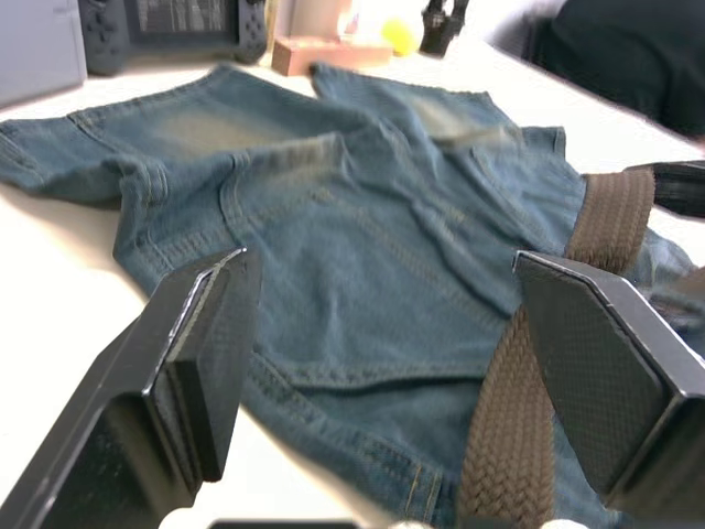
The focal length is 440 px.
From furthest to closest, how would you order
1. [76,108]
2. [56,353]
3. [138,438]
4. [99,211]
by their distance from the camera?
[76,108]
[99,211]
[56,353]
[138,438]

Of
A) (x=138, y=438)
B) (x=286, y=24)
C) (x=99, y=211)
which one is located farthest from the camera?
(x=286, y=24)

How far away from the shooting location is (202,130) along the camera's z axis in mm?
372

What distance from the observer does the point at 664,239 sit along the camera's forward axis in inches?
15.65

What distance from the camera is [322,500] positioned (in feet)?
0.567

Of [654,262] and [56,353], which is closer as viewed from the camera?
[56,353]

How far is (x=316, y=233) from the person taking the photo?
0.981ft

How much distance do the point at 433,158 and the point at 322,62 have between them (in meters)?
0.207

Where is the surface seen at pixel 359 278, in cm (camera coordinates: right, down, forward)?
(0.6, 0.9, 27.4)

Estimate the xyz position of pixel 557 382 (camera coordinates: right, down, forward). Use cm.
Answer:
(4.1, 2.3, 8.3)

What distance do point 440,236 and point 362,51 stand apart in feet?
1.194

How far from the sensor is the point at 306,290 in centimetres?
25.5

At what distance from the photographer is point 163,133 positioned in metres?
0.354

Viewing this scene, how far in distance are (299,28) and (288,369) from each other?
501mm

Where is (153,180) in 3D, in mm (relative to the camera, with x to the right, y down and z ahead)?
(-110, -47, 242)

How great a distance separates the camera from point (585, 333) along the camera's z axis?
74mm

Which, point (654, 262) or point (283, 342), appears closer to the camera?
point (283, 342)

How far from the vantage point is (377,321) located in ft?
0.814

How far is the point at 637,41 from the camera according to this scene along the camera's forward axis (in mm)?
850

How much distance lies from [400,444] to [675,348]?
0.147 meters

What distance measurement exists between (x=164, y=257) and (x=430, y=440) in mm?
170

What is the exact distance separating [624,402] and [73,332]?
223mm

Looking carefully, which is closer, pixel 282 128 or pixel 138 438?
pixel 138 438
